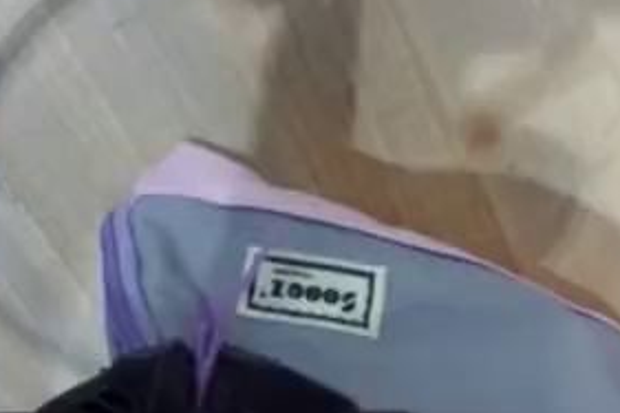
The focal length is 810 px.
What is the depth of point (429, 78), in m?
0.248
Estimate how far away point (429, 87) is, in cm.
24.9
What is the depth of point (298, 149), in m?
0.262
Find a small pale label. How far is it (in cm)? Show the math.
Pixel: (318, 292)
Endpoints: (253, 281), (381, 302)
Apparent size = √((381 - 253)² + (302 - 281)²) = 130 px
Real size ≈ 3.6 cm
Depth = focal length · real size / apparent size = 810 · 3.6 / 130 = 22.4 cm
